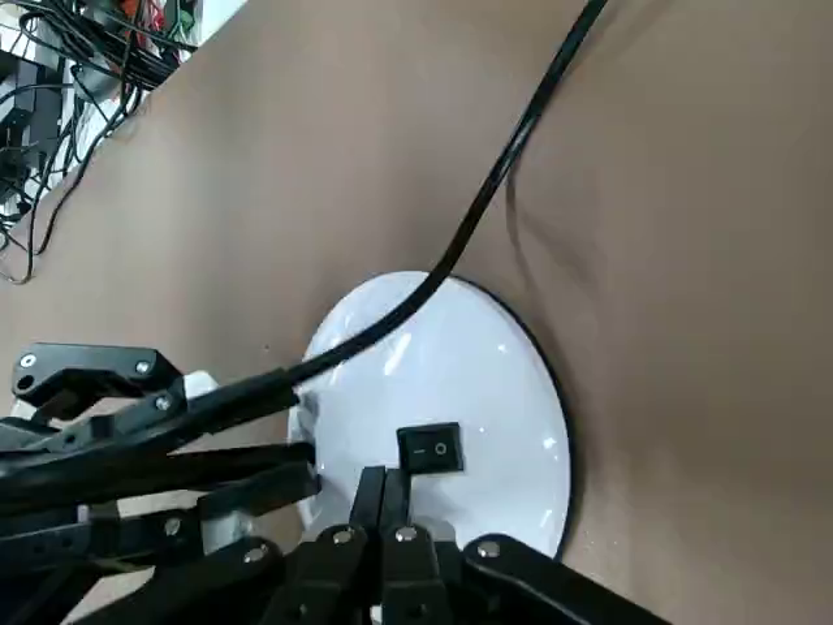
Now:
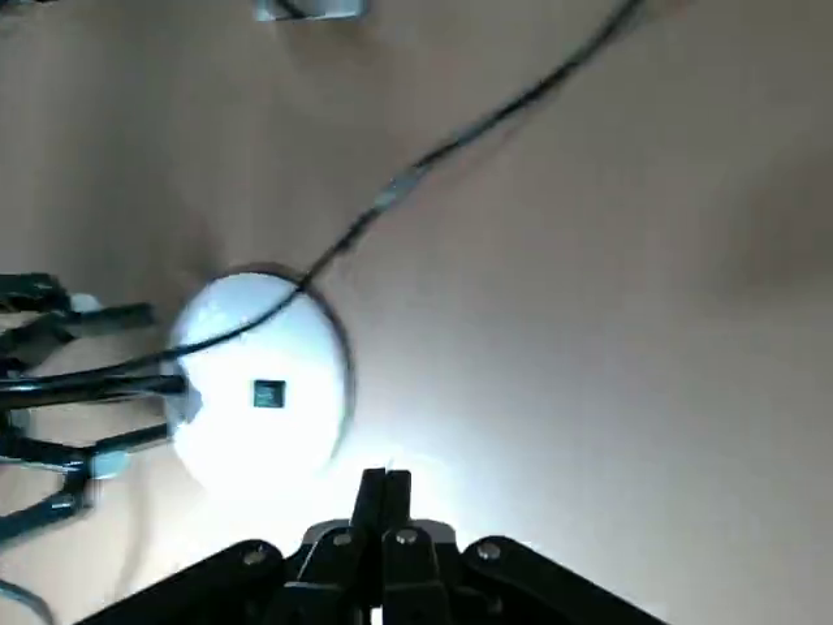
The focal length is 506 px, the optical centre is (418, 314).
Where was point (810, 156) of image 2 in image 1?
out of view
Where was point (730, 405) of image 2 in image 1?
out of view
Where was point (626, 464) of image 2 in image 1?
out of view
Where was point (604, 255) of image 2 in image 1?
out of view
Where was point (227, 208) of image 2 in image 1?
[340, 211]
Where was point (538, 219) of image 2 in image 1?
out of view
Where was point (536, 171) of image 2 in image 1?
out of view
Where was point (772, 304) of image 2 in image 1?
out of view
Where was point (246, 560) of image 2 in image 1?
on the gripper
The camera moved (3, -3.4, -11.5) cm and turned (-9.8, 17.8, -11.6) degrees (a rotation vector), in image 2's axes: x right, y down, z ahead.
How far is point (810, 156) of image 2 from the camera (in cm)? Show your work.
Same point in image 1: out of view, so can't triangulate
Depth ≈ 20.4 cm
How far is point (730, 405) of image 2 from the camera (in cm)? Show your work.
Same point in image 1: out of view, so can't triangulate
Depth ≈ 21.1 cm
